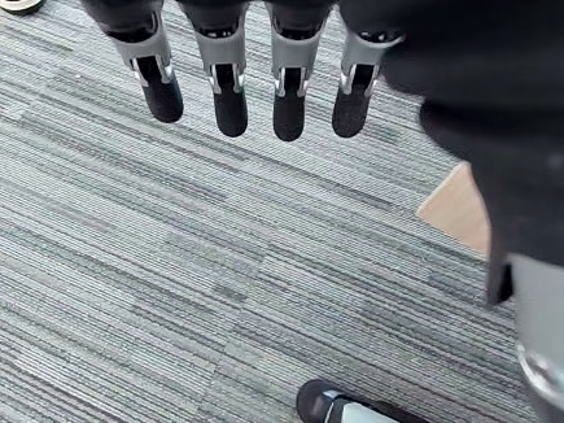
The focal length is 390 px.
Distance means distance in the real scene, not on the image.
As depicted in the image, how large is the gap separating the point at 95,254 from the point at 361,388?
0.41 meters

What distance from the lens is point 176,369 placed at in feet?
1.69

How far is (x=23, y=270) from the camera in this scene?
21.92 inches

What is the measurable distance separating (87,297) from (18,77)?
0.42 meters

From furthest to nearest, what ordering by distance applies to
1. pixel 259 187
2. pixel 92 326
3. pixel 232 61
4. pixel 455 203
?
pixel 259 187 > pixel 92 326 > pixel 455 203 > pixel 232 61

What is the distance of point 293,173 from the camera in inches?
24.40

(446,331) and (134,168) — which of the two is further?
(134,168)

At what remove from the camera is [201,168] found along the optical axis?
0.62m

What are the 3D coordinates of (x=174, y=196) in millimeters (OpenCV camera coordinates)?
(-165, -24, 602)

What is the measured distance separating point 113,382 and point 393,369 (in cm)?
35.9

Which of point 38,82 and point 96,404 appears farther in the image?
point 38,82

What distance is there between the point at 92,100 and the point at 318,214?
0.43 m

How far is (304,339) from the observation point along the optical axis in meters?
0.53

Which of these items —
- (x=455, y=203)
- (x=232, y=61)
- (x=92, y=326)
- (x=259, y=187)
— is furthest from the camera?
(x=259, y=187)

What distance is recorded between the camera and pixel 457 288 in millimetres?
559

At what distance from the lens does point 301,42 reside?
0.410ft

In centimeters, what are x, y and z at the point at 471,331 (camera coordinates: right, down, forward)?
(25.4, 16.0, 53.9)

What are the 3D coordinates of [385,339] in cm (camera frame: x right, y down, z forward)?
(13.8, 16.9, 53.3)

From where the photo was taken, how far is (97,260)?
0.56m

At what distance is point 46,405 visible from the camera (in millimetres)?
499

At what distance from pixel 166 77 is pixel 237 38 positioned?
1.16 inches

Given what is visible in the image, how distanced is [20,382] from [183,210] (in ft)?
0.98
